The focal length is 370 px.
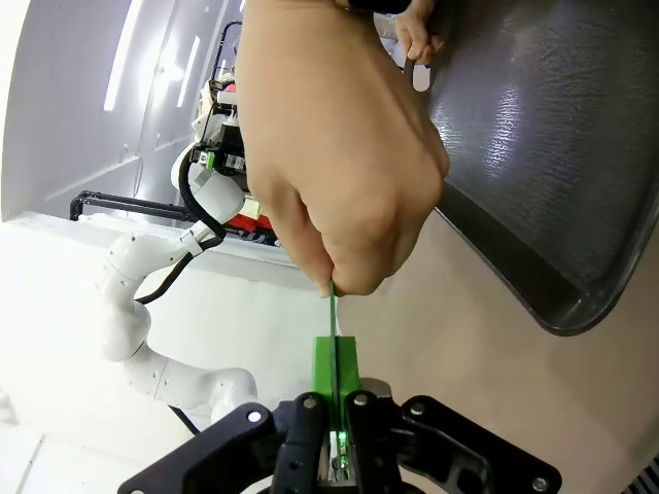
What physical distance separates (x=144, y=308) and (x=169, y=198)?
5090 mm

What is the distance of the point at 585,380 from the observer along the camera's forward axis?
8.74 inches

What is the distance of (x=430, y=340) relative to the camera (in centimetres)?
46.4

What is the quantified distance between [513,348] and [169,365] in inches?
29.57

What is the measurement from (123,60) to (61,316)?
2.259 m

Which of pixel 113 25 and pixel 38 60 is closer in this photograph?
pixel 38 60

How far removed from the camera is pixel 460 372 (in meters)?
0.384

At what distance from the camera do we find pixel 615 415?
0.606 ft

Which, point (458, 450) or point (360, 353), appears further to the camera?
point (360, 353)

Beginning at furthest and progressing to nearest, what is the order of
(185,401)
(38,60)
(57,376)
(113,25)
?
(113,25)
(57,376)
(38,60)
(185,401)

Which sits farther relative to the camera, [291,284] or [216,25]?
[216,25]

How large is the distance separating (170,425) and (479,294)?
8.215ft

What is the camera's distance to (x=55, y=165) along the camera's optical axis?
6.804ft

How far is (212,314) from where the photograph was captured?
1.901m

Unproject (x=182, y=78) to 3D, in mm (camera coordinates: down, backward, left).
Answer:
(-2521, -4605, 2111)

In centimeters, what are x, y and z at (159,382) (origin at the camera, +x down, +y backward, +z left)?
(29.3, -75.7, 39.4)

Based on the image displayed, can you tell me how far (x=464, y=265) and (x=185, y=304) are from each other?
1729 millimetres

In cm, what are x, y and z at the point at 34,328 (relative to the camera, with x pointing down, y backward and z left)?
(47.7, -181.1, 190.8)

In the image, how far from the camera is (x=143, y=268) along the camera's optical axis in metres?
0.736

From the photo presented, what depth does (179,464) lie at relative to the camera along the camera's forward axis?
0.087m

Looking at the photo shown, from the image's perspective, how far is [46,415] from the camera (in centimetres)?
207.2

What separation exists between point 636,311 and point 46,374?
2907 millimetres

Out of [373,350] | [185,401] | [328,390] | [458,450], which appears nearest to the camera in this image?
[458,450]
